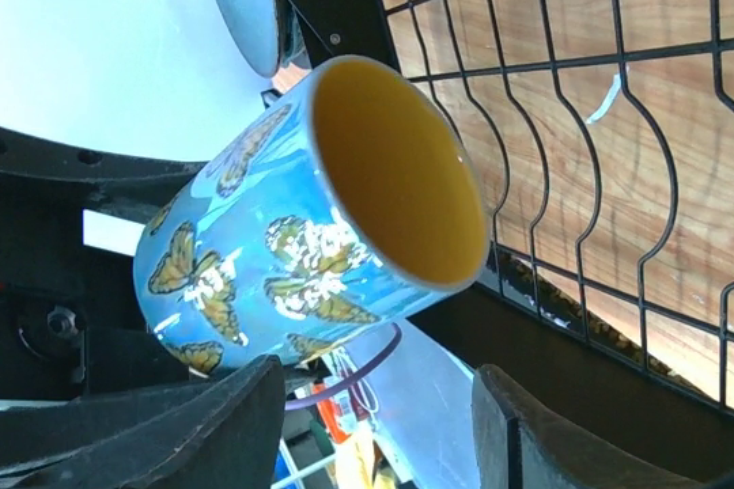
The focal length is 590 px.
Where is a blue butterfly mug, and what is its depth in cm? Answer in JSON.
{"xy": [322, 234], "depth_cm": 16.2}
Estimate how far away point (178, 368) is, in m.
0.27
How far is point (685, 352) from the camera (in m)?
0.25
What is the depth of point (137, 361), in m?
0.25
